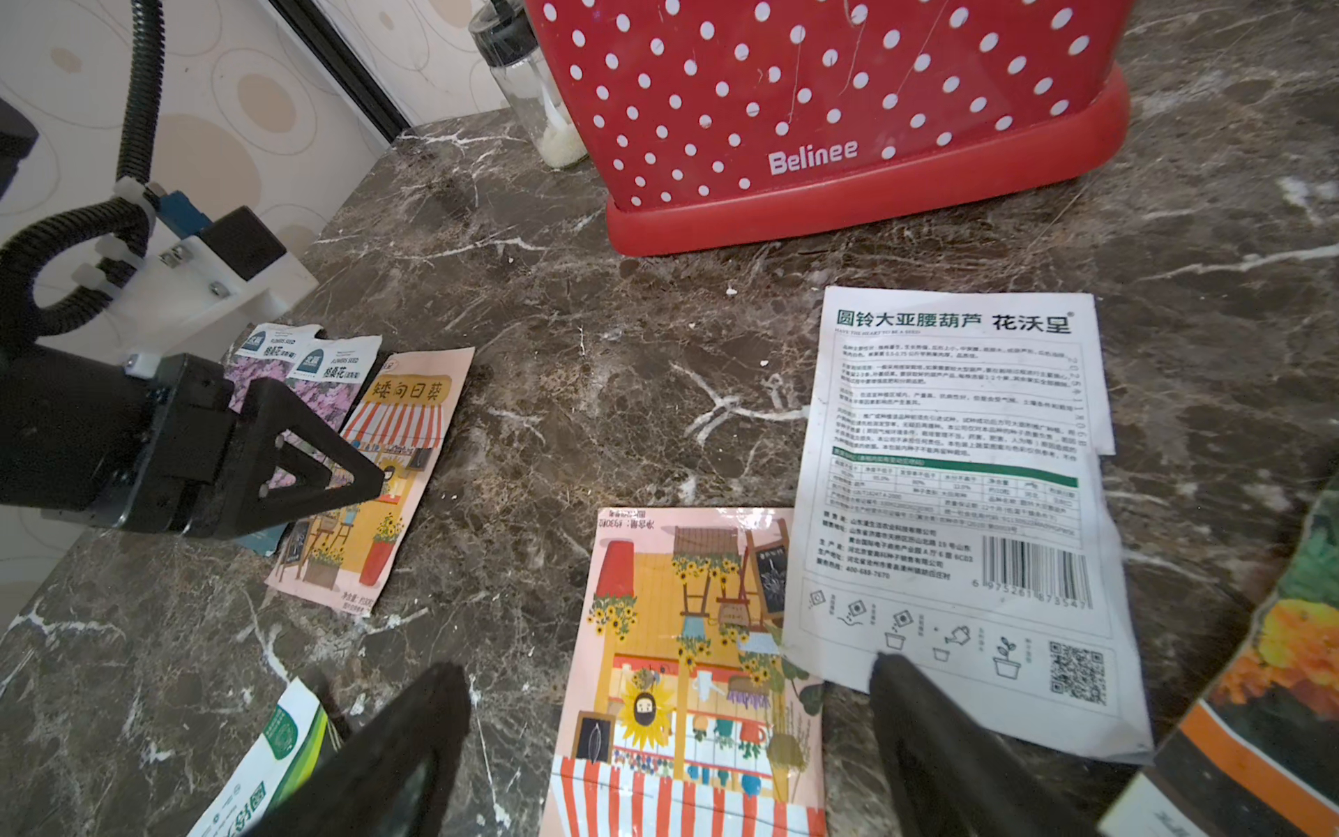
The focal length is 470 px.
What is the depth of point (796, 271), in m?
0.276
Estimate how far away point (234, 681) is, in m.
0.286
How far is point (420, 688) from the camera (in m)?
0.082
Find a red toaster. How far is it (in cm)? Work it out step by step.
Location: (774, 117)
Edges: (577, 127), (1126, 127)
Apparent span = 1126 - 577 = 549 px
Real span: about 26.1 cm
Depth = focal length * real span / apparent span = 470 * 26.1 / 549 = 22.3 cm
